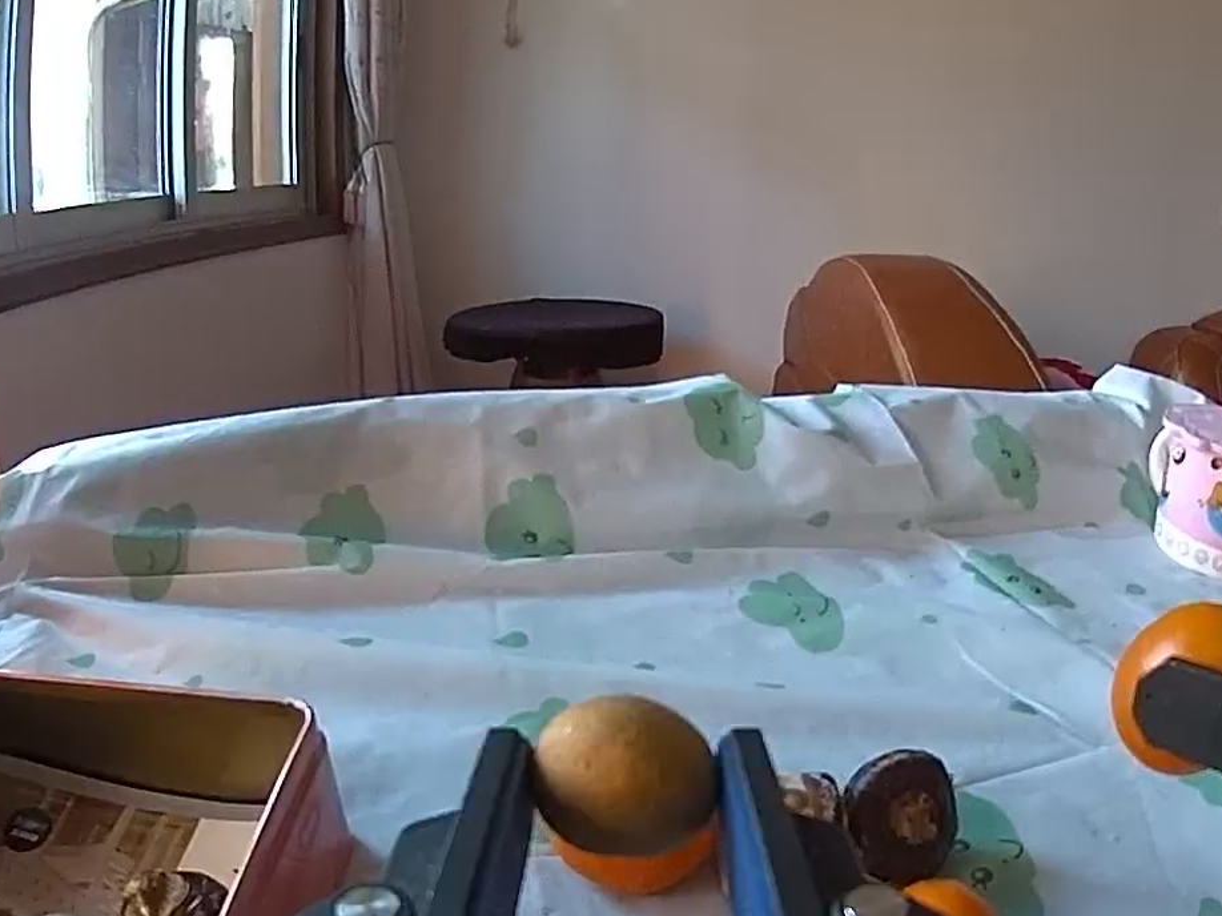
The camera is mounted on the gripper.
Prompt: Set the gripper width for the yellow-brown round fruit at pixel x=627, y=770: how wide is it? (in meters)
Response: I'd say 0.025 metres.

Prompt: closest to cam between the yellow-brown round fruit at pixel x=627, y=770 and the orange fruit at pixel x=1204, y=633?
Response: The yellow-brown round fruit, I think.

